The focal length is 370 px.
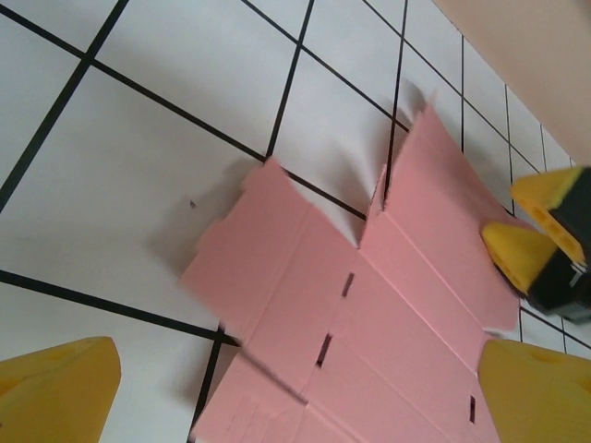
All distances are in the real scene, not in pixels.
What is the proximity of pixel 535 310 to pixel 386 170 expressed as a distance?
0.24 m

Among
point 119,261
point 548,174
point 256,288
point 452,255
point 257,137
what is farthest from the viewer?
point 452,255

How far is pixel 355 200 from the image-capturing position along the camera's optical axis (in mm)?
250

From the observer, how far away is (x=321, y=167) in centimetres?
23.8

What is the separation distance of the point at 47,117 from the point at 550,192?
10.77 inches

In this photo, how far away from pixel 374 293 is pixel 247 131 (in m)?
0.13

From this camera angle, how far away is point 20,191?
0.14 m

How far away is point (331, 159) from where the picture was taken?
0.25 metres

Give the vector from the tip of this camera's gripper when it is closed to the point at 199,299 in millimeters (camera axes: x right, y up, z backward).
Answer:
(-45, -1, -75)

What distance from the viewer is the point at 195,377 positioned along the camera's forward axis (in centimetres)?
16.0

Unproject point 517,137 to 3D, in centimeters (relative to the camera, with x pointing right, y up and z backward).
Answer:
(28.3, 10.9, -45.7)

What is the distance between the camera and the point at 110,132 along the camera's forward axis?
16.3 centimetres

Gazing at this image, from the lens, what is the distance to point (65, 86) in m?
0.16

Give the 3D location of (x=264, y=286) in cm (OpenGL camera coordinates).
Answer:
(-1.5, -3.3, -18.9)

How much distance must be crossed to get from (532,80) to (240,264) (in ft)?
1.69

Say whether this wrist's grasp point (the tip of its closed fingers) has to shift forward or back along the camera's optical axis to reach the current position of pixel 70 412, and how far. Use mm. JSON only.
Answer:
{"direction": "back", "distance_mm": 18}

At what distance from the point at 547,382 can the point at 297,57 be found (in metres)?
0.23

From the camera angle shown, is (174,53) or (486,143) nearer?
(174,53)

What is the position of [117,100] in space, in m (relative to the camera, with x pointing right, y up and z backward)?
(-0.082, 0.058, -0.169)

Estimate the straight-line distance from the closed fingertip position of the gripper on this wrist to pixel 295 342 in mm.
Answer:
102

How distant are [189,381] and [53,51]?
15.6 cm

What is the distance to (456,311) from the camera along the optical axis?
0.29m

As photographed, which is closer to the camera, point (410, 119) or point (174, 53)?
point (174, 53)

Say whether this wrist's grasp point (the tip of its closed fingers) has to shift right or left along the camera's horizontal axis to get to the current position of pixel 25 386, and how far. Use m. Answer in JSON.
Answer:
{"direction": "left", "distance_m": 0.051}

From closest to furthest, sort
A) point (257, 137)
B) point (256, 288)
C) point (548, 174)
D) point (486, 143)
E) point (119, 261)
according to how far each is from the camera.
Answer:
point (119, 261), point (256, 288), point (257, 137), point (548, 174), point (486, 143)

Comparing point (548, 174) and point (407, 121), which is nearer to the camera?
point (548, 174)

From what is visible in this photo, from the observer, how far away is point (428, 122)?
1.081ft
